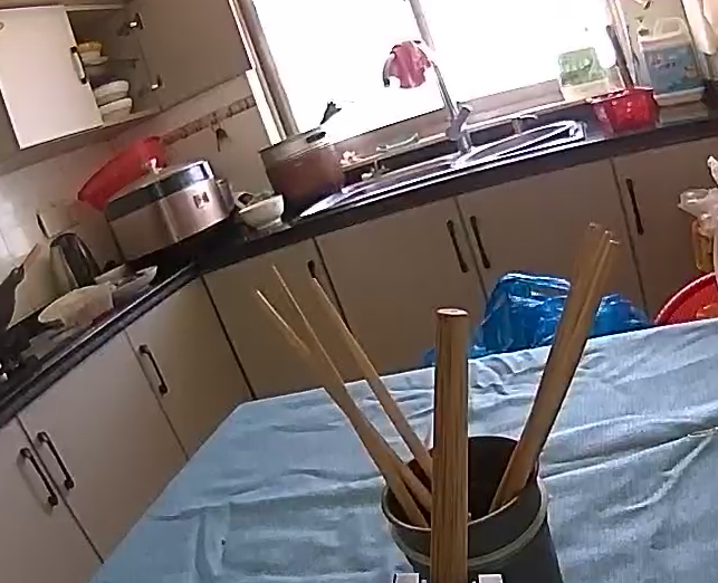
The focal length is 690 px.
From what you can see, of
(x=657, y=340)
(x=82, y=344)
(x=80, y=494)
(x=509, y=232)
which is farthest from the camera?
(x=509, y=232)

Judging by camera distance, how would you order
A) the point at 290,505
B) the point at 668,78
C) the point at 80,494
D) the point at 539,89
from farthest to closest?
the point at 539,89 > the point at 668,78 > the point at 80,494 > the point at 290,505

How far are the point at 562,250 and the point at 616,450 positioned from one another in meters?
1.11

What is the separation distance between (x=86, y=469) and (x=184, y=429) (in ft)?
1.16

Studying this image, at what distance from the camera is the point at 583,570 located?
1.195 ft

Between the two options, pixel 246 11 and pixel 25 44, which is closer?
pixel 25 44

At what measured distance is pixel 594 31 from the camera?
6.115 feet

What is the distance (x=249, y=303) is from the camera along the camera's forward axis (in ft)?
5.99

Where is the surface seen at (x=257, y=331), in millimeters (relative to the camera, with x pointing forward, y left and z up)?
(1847, 275, -103)

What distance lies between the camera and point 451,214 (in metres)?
1.58

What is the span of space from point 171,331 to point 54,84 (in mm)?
824

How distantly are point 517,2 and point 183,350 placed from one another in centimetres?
140.2

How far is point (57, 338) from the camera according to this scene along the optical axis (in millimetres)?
1507

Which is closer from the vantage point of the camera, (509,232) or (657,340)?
(657,340)

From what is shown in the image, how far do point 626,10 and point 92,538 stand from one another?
1.87 m

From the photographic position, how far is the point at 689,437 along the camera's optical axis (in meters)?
0.44

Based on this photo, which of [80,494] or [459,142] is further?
[459,142]

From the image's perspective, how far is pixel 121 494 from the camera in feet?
4.46

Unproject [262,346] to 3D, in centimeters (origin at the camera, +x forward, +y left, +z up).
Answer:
(185.5, 26.2, -14.6)

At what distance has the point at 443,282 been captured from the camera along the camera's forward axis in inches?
64.47

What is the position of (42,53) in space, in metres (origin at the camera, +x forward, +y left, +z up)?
(1.748, 0.909, 0.713)

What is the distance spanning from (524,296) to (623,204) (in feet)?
1.76

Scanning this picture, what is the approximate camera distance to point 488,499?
35.0 centimetres
